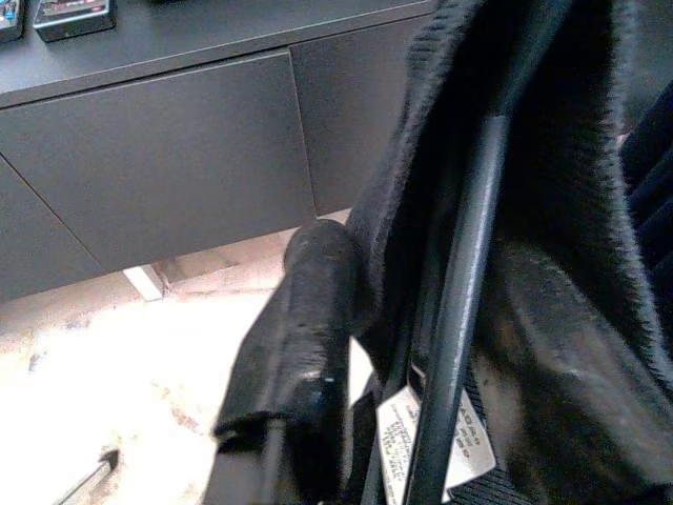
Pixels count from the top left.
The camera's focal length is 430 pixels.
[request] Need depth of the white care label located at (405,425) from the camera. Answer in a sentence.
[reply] The depth is 8.1 centimeters.
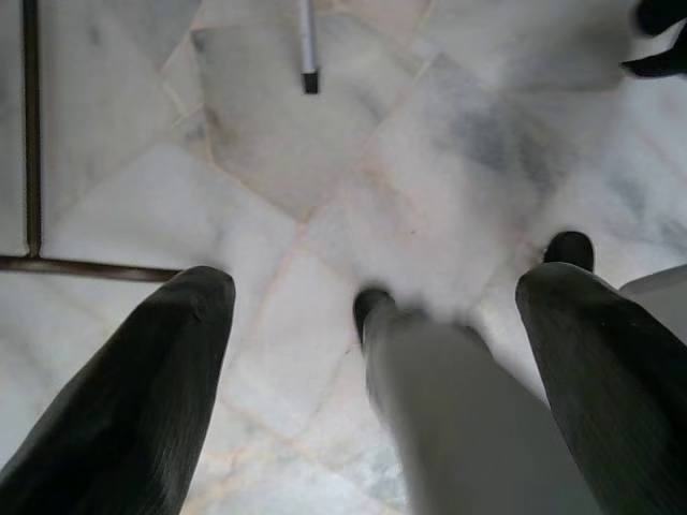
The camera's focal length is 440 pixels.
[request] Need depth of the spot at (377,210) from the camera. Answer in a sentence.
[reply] The depth is 61.8 centimeters.
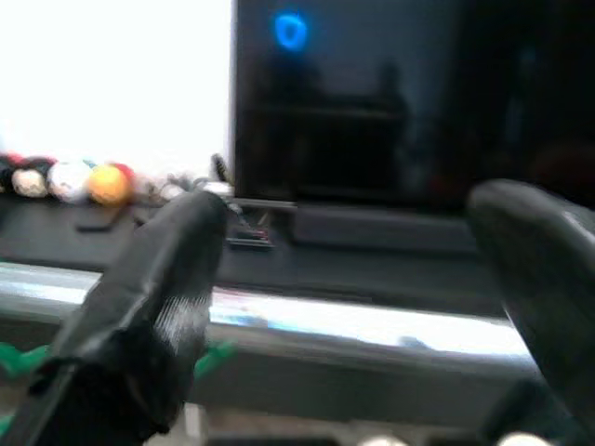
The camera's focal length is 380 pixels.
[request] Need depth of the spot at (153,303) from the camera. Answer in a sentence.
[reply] The depth is 6.2 centimeters.
